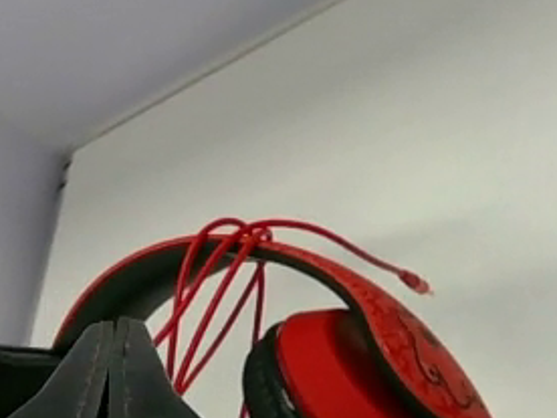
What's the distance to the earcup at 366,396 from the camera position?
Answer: Roughly 257mm.
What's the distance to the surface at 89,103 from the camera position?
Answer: Roughly 901mm.
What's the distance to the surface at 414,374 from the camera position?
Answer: Roughly 267mm.
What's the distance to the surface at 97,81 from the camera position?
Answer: Roughly 865mm.
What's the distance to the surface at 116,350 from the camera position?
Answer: Roughly 127mm.
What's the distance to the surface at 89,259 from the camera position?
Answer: Roughly 832mm.
